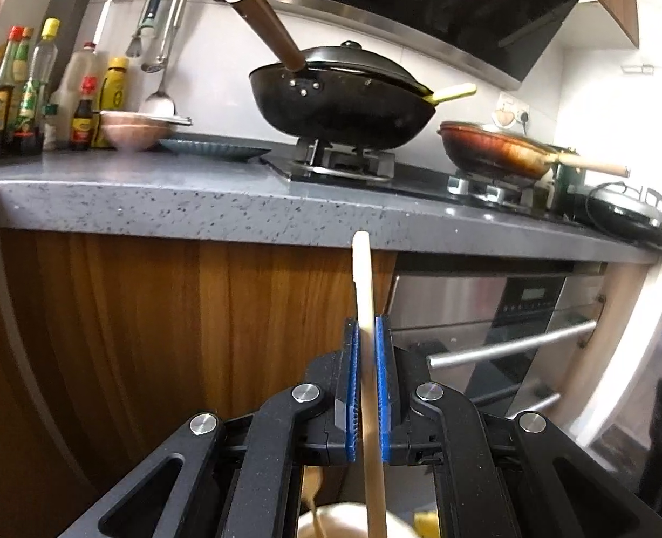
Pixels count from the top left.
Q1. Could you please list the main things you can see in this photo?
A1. There are bottles, hanging utensils, a bowl, a plate, a lidded wok, other pans, a stove, a countertop, a wooden cabinet, a built-in steel appliance and a gripper with a light wooden stick.

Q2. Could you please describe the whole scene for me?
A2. This is a kitchen seen from behind a black gripper with blue pads, which faces a speckled grey countertop above a wood-grain cabinet and a stainless steel appliance. Cookware sits on and around the stove, with a range hood above it. Bottles, a bowl and a plate are on the left side of the counter, with utensils hanging on the wall.

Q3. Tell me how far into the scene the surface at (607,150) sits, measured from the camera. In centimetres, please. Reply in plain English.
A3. Estimated at 84.7cm.

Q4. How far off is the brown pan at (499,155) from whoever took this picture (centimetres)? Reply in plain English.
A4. Roughly 63.5cm from the viewpoint.

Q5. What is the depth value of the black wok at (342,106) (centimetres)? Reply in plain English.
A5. Looks like 44.7cm.

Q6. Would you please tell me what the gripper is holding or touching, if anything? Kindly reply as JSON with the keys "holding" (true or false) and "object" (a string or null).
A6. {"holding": true, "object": "light wooden stick-like utensil"}

